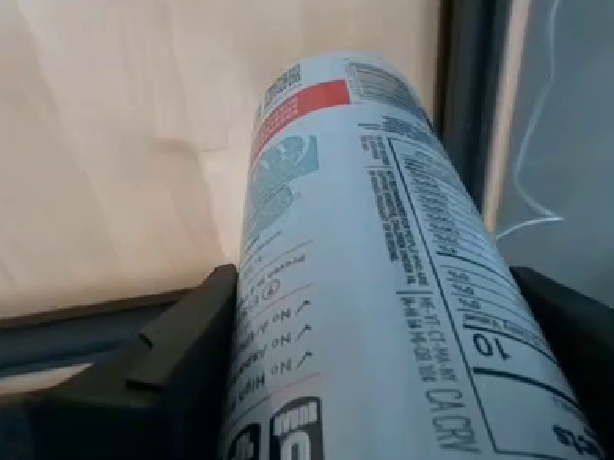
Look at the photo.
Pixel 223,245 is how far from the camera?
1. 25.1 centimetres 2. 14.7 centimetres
1. 25.1 centimetres
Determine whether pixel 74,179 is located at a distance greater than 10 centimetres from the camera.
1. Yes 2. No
1. Yes
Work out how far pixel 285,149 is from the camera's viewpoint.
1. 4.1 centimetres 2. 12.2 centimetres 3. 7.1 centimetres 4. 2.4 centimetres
2. 12.2 centimetres
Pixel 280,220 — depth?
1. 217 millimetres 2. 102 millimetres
2. 102 millimetres
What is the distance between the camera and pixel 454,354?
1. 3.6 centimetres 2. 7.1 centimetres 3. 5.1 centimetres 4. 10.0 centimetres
2. 7.1 centimetres
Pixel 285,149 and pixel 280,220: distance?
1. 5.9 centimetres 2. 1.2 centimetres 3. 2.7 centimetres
3. 2.7 centimetres
